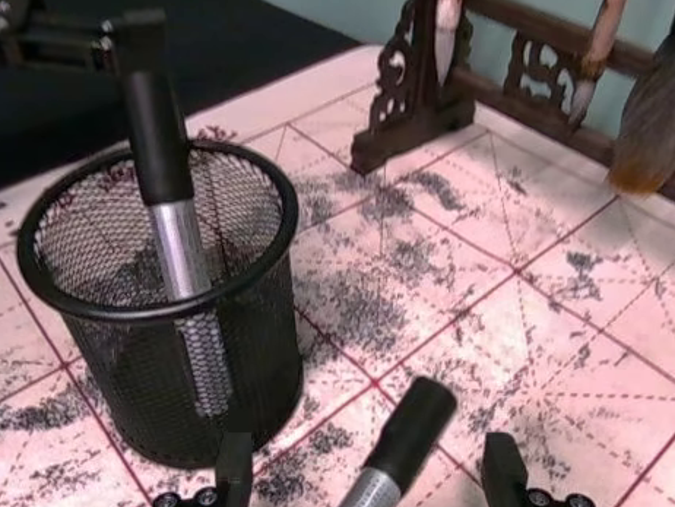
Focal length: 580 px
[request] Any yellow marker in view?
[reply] No.
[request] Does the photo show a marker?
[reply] Yes.
